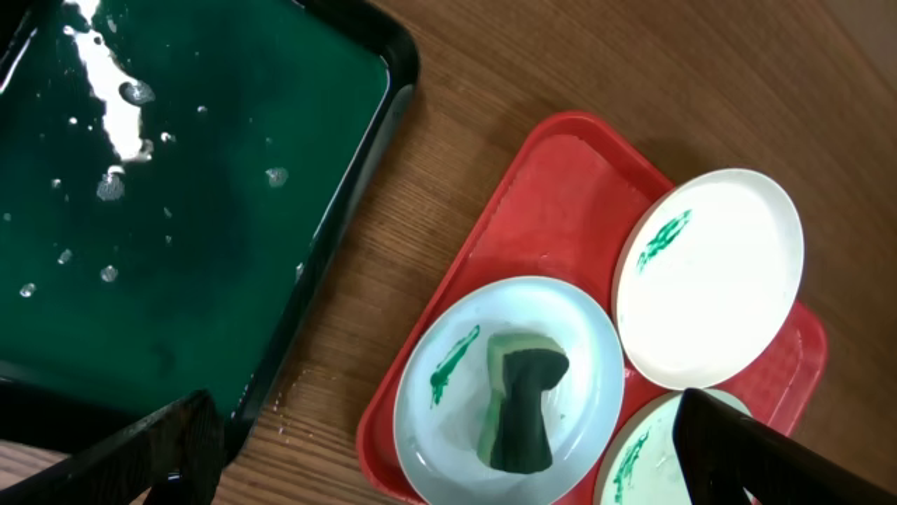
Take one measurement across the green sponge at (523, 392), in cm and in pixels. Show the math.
Physical size ≈ 9.4 cm
Edge pixels: (517, 471), (529, 334)
Apparent size = √((529 - 517)² + (471 - 334)²) = 138 px
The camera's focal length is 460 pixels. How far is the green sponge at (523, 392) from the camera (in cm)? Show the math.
Depth = focal length × physical size / apparent size = 460 × 9.4 / 138 = 31.3 cm
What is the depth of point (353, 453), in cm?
31.3
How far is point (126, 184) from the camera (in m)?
0.244
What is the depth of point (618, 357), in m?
0.352
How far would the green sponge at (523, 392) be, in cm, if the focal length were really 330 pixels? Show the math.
Depth = focal length × physical size / apparent size = 330 × 9.4 / 138 = 22.5 cm
